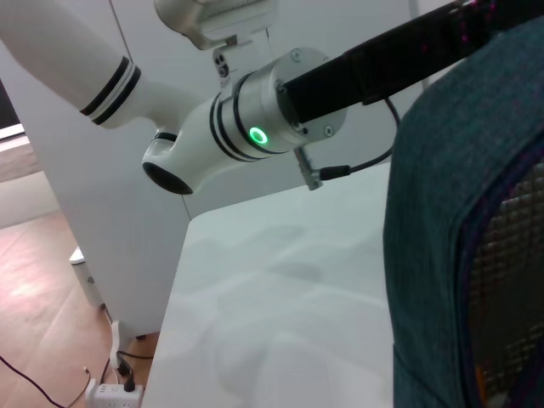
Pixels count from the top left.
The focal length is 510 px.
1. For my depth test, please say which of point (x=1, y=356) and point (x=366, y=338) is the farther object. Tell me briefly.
Measured from the camera, the farther of point (x=1, y=356) and point (x=366, y=338) is point (x=1, y=356).
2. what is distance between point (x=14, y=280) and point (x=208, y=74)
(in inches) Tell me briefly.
The estimated distance from point (x=208, y=74) to point (x=14, y=280) is 83.7 inches.
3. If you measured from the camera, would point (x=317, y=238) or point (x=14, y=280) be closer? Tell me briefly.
Looking at point (x=317, y=238) and point (x=14, y=280), the camera sits closer to point (x=317, y=238).
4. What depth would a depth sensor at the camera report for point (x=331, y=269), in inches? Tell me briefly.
From the lens, point (x=331, y=269) is about 19.2 inches away.
